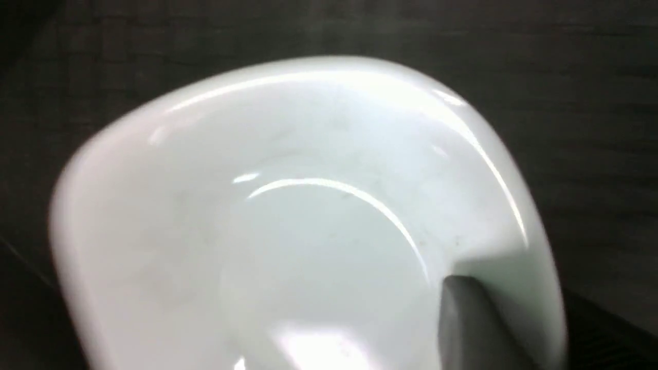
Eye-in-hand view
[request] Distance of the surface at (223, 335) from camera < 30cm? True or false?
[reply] true
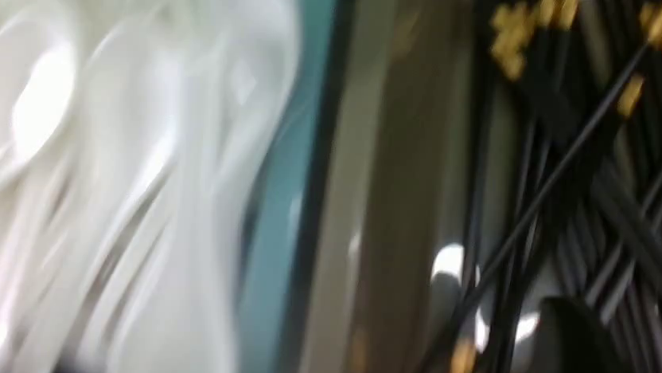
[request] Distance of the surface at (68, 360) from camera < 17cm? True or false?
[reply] false
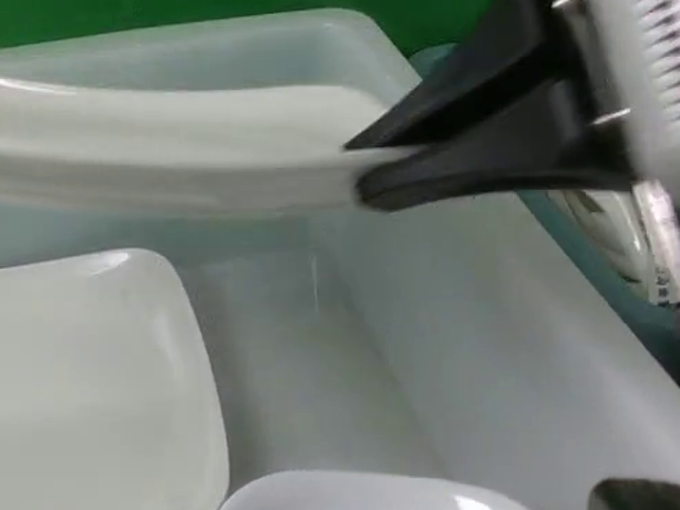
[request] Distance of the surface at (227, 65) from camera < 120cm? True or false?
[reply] true
